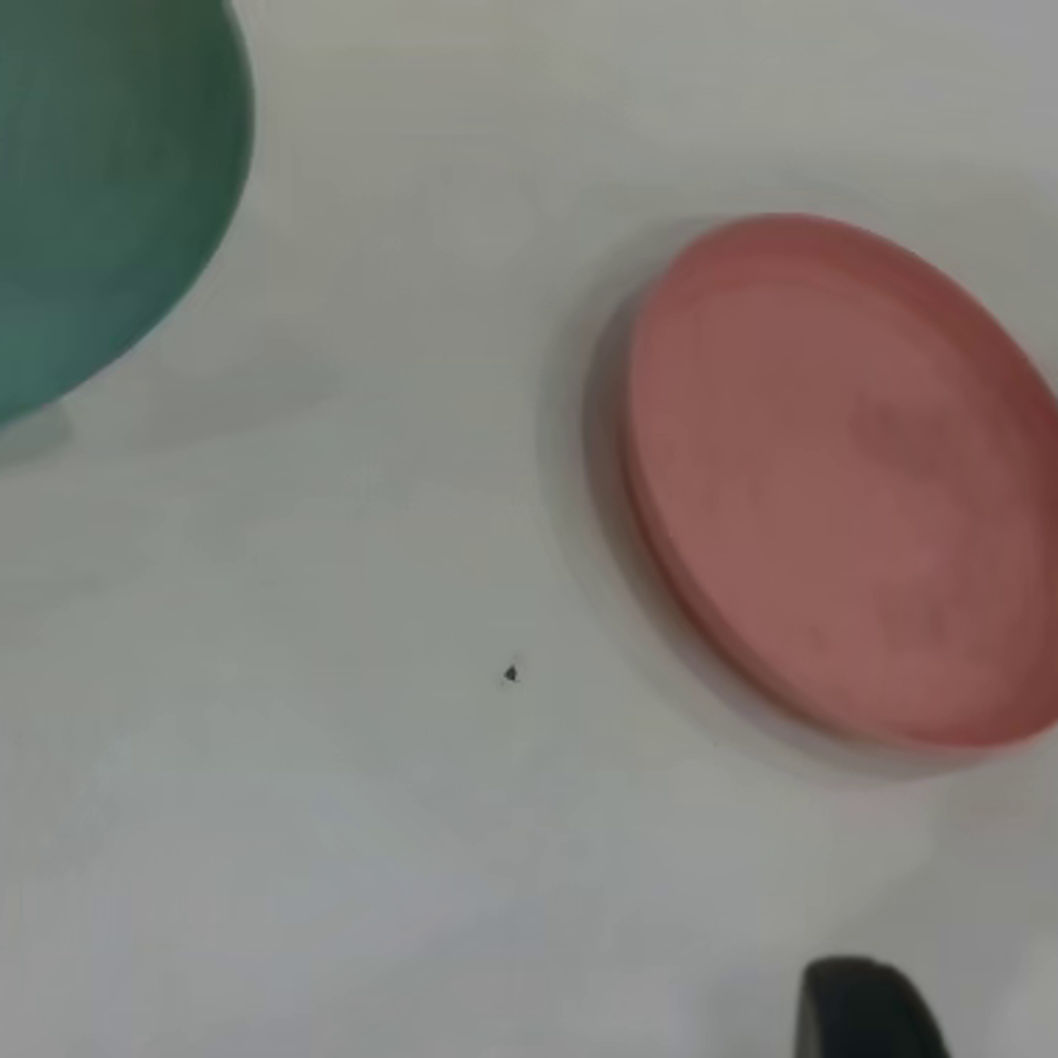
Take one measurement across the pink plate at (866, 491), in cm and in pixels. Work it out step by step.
Actual size ≈ 13.6 cm
Opposite edges: (730, 224), (991, 745)
Size in the image = sqrt((991 - 730)^2 + (745 - 224)^2) = 583 px
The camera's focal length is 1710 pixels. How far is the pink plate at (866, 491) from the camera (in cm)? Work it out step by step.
Distance = focal length * actual size / size in the image = 1710 * 13.6 / 583 = 39.9 cm
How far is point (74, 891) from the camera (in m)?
0.288
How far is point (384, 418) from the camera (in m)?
0.350
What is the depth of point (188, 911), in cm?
29.5
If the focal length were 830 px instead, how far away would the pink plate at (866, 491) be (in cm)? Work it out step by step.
Distance = focal length * actual size / size in the image = 830 * 13.6 / 583 = 19.4 cm
